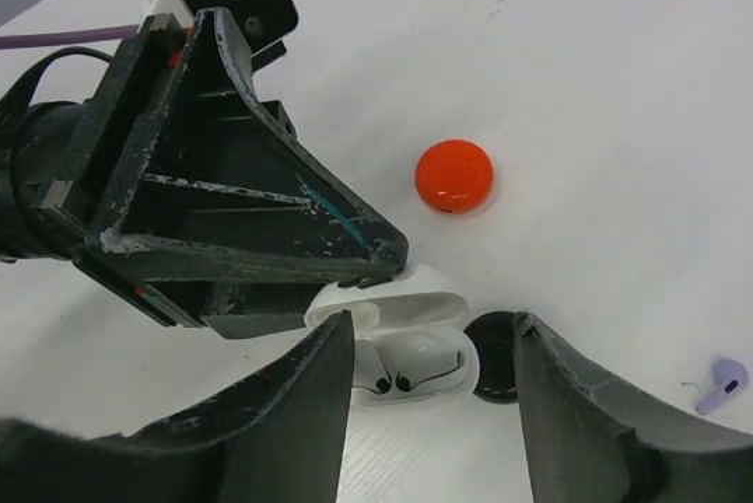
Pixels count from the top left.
<question>Does the red disc have to shift right to be in line with the gripper, which stays put? Write 1 for yes and 0 for no.</question>
<answer>0</answer>
<question>To put the white charging case at pixel x=410, y=336 where the lavender earbud is, should it go right or left in the photo?</question>
<answer>right</answer>
<question>Judging by depth from the camera, is the white charging case at pixel x=410, y=336 closer or farther than the lavender earbud?</question>
<answer>closer</answer>
<question>When the red disc is moved over to the white charging case at pixel x=410, y=336, does it end up farther from the camera or closer to it?</question>
<answer>closer</answer>
